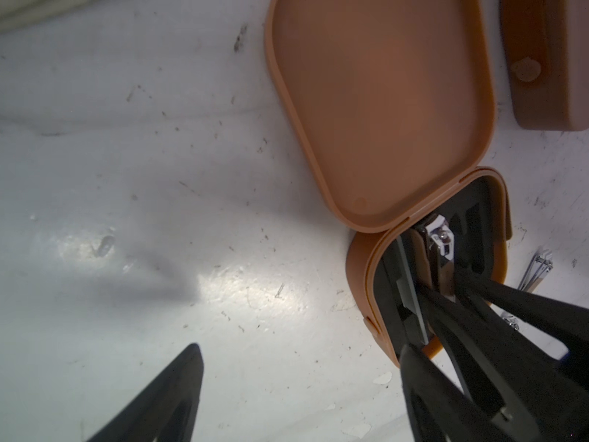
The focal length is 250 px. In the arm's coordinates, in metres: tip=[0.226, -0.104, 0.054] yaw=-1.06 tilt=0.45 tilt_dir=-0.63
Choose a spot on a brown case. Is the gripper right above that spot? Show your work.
Brown case: pixel (380, 68)
Going straight down, the gripper lands at: (274, 299)
Gap right in the image ~ 0.051 m
Gap up in the image ~ 0.105 m
Image right, in the arm's axes = (cos(yaw), sin(yaw)) = (cos(-1.06), sin(-1.06)) = (0.489, -0.872)
Image up, in the arm's axes = (-sin(yaw), cos(yaw)) = (0.872, 0.489)
Move = gap right * image right + gap up * image up = 0.051 * (0.489, -0.872) + 0.105 * (0.872, 0.489) = (0.116, 0.007) m
Goal = tip + move = (0.226, -0.104) + (0.116, 0.007) = (0.342, -0.097) m
Length of the move = sqrt(0.116**2 + 0.007**2) = 0.116 m
Lined up (within 0.02 m)? 0.116 >= 0.02, so no
